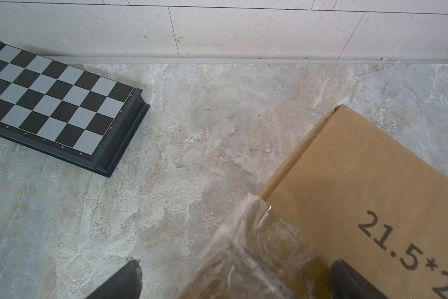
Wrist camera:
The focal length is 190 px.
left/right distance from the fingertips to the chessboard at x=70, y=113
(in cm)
22.6 to the left
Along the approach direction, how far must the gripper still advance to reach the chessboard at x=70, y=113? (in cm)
21.2
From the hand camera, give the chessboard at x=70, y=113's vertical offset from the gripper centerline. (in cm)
1.9 up
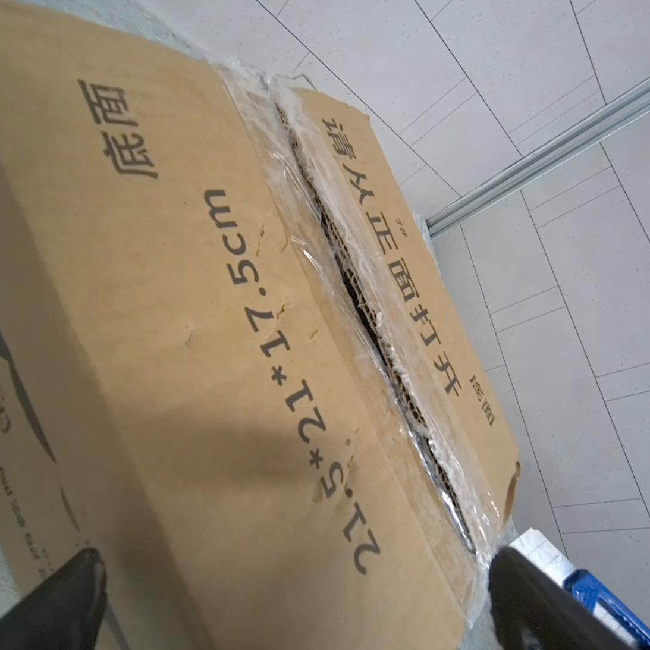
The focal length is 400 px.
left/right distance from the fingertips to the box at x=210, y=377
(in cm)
2.0 to the left
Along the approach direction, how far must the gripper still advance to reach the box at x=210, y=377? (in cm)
2.3
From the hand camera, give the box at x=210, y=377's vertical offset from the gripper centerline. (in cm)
3.6 up
